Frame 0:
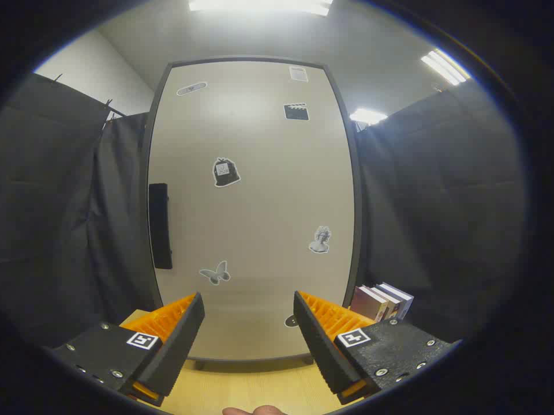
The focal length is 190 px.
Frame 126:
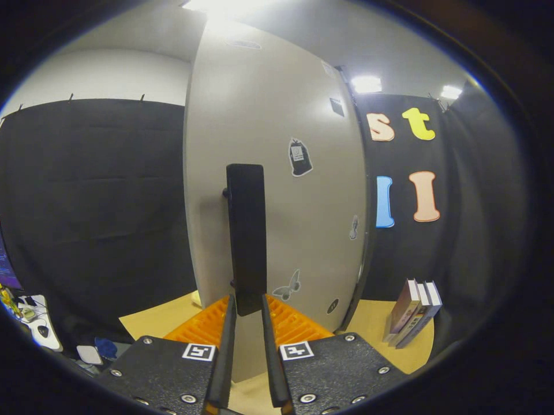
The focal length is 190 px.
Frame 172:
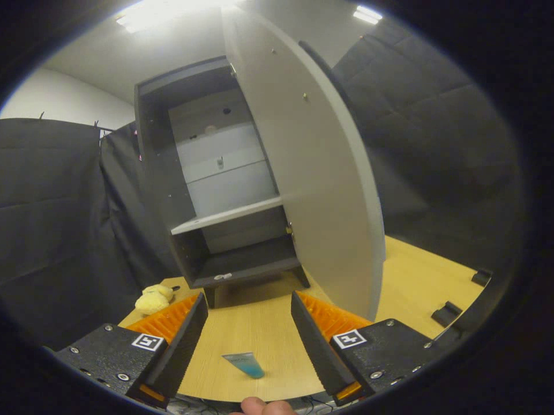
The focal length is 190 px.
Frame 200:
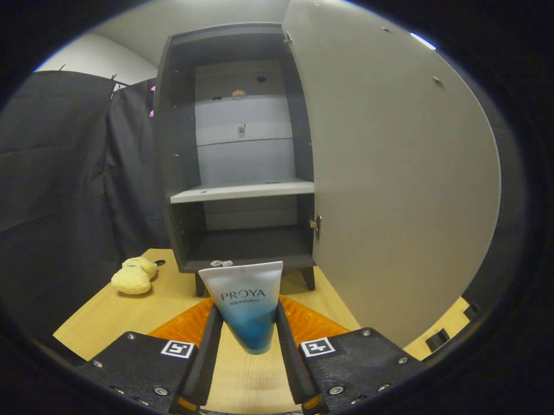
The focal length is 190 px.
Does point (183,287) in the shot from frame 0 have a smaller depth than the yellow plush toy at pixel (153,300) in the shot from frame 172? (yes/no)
yes

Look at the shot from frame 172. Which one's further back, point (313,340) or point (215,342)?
point (215,342)

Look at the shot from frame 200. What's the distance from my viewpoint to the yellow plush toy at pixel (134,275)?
about 43.0cm

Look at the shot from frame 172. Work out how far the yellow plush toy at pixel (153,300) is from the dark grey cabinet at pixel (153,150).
about 60.4cm

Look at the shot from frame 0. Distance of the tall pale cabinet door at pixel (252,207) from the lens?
about 29.7cm

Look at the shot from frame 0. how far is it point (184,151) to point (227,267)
about 23.4cm

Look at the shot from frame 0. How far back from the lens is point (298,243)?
about 31.0cm

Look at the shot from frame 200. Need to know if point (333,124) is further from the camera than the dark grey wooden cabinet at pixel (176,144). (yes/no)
no

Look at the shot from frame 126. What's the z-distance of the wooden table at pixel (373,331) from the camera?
about 44.5cm

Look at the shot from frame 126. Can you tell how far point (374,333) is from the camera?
about 43.4cm

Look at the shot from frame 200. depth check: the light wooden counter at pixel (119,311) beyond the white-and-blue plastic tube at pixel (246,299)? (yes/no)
yes

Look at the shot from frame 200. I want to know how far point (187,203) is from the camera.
about 49.7cm

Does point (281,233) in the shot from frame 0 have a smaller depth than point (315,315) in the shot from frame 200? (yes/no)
no

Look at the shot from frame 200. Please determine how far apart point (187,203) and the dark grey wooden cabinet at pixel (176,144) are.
about 19.5cm

